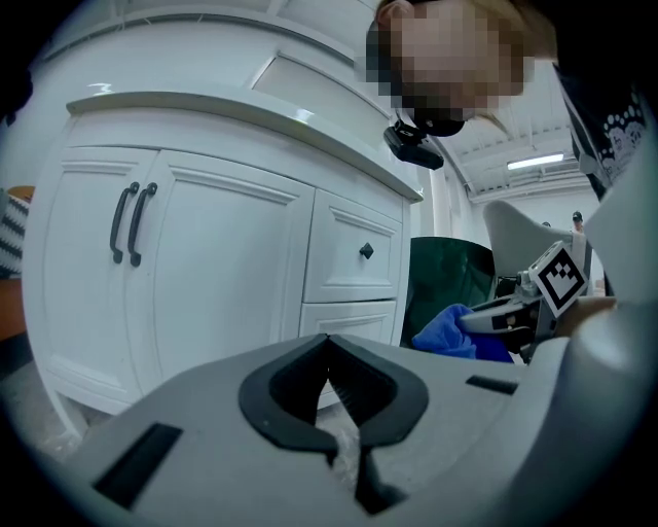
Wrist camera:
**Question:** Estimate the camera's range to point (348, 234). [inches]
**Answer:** Roughly 13.1 inches

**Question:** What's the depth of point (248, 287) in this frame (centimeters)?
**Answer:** Roughly 23.2 centimeters

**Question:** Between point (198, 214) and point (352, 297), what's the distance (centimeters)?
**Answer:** Roughly 32.5 centimeters

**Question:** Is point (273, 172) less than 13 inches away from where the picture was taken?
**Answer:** Yep

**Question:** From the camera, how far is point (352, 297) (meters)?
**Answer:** Roughly 0.333 meters

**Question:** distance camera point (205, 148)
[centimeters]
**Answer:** Roughly 18.5 centimeters

